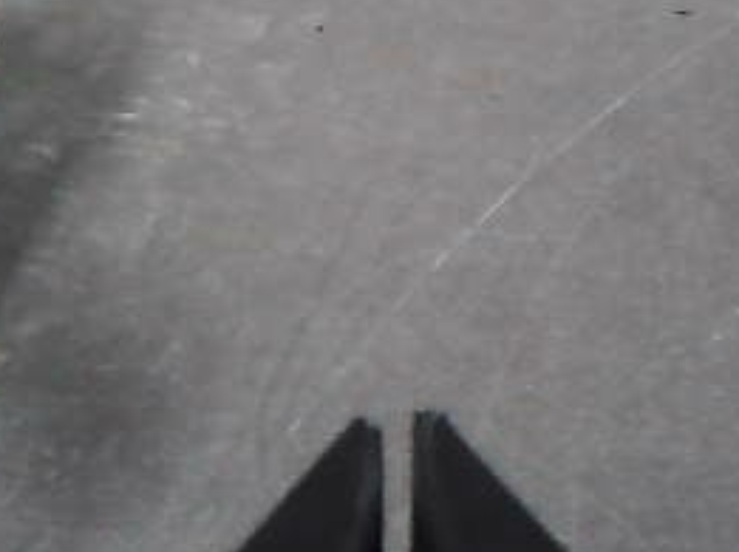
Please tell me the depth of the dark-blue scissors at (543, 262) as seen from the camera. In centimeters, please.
Dark-blue scissors not found
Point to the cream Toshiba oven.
Cream Toshiba oven not visible
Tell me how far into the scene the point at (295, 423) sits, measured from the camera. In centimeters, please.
28.5
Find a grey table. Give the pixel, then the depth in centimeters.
(652, 100), 39.1 centimeters
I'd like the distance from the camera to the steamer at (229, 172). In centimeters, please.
Not visible
